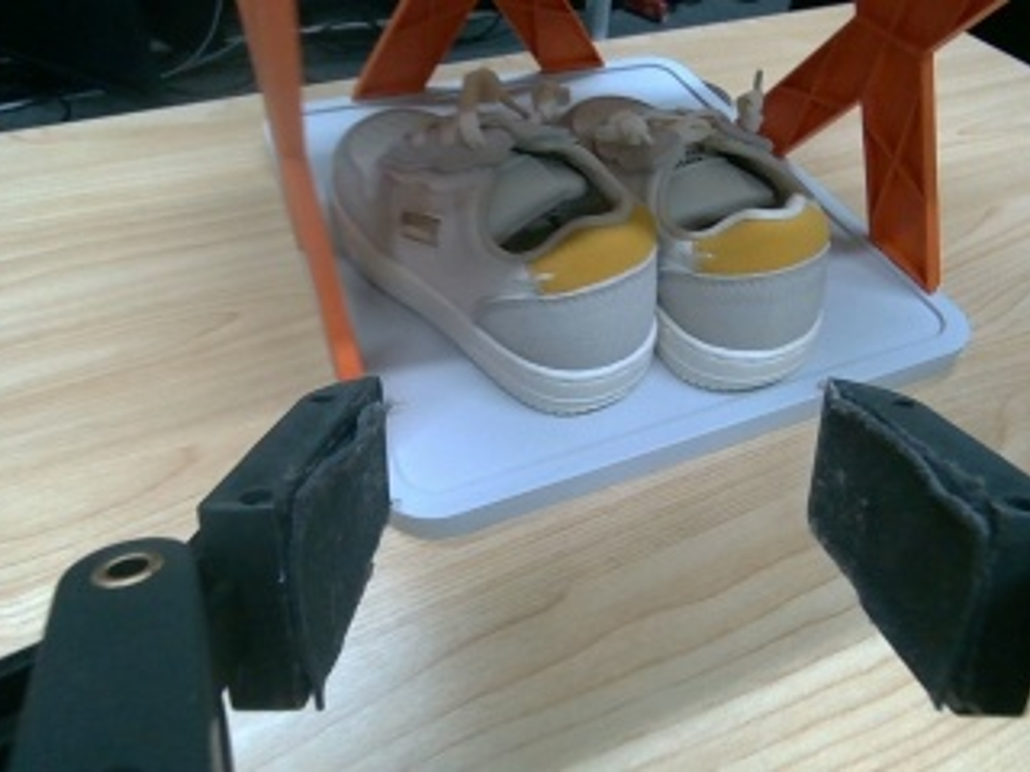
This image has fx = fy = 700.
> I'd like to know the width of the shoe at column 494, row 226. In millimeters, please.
about 78 mm
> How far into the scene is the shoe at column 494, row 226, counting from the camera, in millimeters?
about 214 mm
